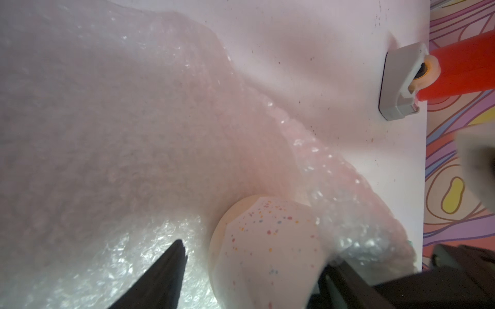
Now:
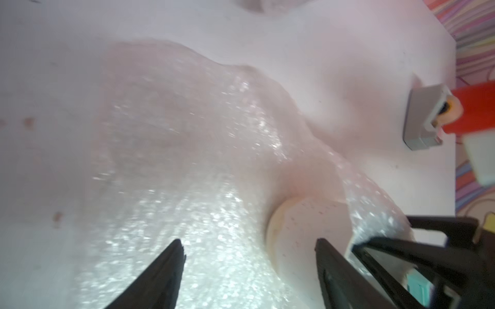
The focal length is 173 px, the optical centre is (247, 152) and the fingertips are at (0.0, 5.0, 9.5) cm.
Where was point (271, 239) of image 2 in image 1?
[210, 264]
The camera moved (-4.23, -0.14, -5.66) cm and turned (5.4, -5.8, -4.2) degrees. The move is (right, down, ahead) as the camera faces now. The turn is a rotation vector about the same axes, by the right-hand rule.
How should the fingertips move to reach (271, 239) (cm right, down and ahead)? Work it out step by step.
Match in image 1: (210, 264)
Lens distortion: small
With the camera's turn undone = (210, 264) rotated by (-5.4, 5.8, 4.2) degrees = (217, 284)
Parallax in x = 217 - 271 = -54 px
Pixels from centre = 217 - 247 = -30 px
Depth = (focal length * move right - pixels from centre * move ahead) / parallax = (173 * (-4.23) - (-30) * (-5.66)) / (-54) = (-731.79 - 169.8) / (-54) = -901.59 / (-54) = 16.7 cm
Right of the camera ≈ 2.3 cm
Down from the camera ≈ 7.9 cm
Offset = (right, down, depth) - fingertips = (2.3, 7.9, 16.7) - (0.0, 5.0, 9.5) = (2.3, 2.9, 7.2) cm
Between the fingers? no
